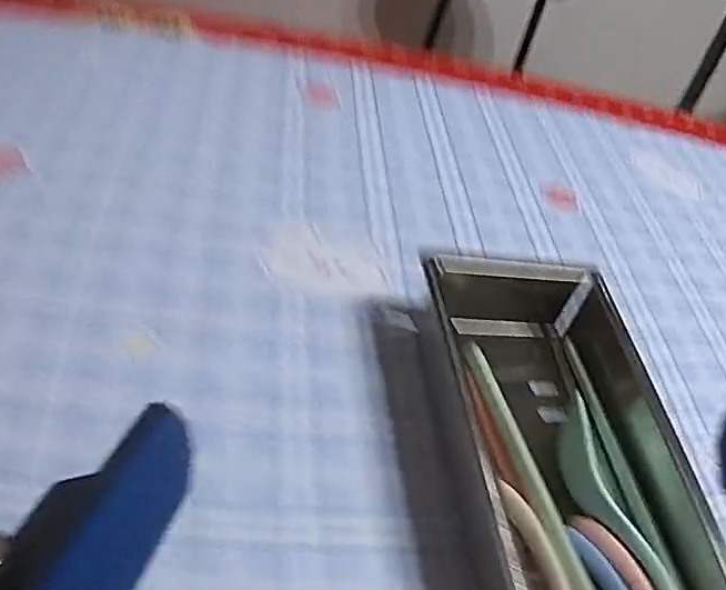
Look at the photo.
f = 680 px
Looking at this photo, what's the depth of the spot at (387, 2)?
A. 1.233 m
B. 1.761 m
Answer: A. 1.233 m
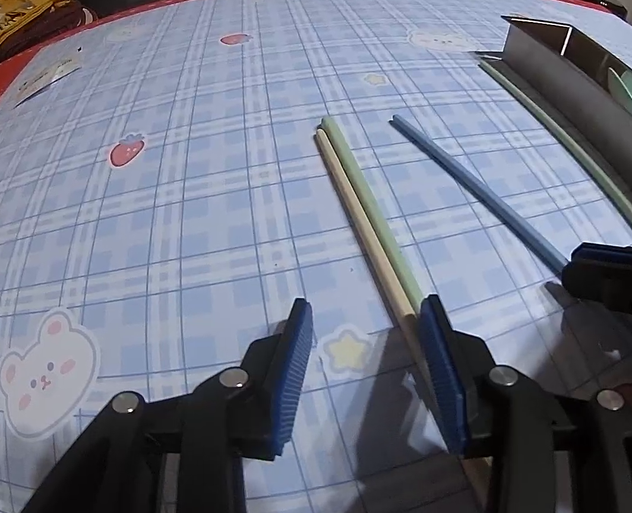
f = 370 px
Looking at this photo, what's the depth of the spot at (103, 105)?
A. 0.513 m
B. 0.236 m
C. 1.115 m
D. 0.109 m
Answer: B. 0.236 m
